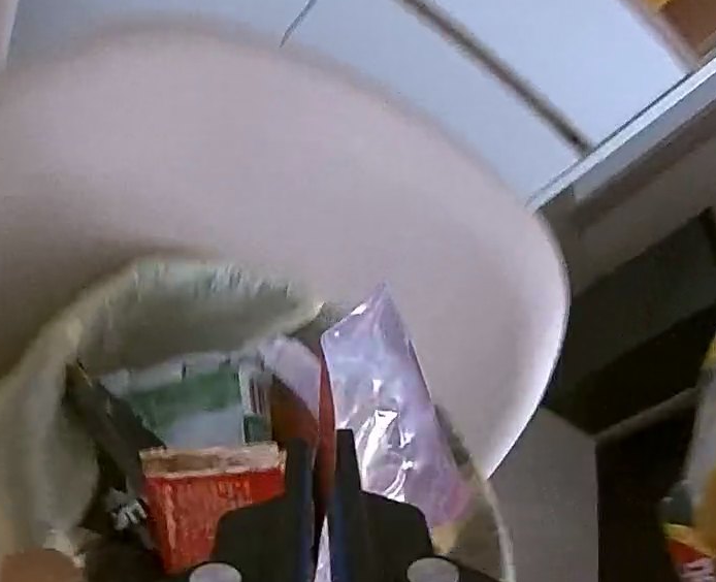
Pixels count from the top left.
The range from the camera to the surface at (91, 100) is 20.5 centimetres.
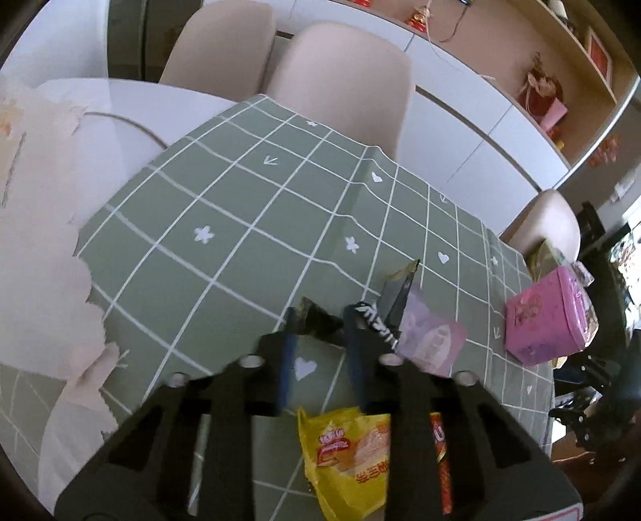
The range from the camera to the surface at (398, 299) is 15.1 centimetres.
